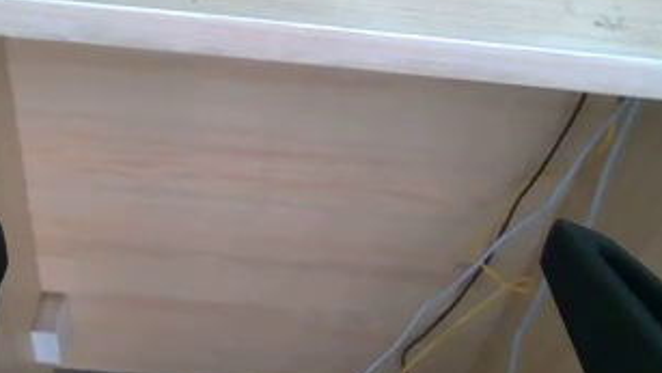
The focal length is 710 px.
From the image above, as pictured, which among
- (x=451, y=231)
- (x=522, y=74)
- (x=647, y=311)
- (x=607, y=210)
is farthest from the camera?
(x=451, y=231)

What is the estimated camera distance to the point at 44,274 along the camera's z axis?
3.460 ft

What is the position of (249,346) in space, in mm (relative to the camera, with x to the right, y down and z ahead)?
(-141, 273, 1204)

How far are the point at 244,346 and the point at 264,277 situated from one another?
174mm

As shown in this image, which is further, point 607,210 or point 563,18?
point 607,210

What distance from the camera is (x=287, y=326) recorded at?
118.1cm

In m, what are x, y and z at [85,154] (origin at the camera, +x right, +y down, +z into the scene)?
(-0.324, -0.043, 0.924)

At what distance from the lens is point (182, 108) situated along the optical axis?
898mm

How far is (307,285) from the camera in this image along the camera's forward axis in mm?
1122

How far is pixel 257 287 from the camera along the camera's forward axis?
1117mm

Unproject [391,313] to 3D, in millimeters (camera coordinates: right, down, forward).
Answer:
(94, 208, 1178)

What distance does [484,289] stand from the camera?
1138 millimetres

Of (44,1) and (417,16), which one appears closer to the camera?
(44,1)

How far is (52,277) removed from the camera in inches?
41.72

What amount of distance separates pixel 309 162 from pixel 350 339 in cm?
38.3

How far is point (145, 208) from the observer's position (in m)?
0.991

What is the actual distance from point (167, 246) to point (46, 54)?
0.333 meters

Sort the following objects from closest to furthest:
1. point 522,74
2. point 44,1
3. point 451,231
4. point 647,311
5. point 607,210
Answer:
1. point 647,311
2. point 44,1
3. point 522,74
4. point 607,210
5. point 451,231

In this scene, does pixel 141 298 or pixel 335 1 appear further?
pixel 141 298

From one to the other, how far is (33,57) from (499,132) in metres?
0.581

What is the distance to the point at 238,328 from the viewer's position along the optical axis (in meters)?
1.177

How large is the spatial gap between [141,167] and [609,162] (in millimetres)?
585

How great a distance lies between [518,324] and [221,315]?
45.8 cm
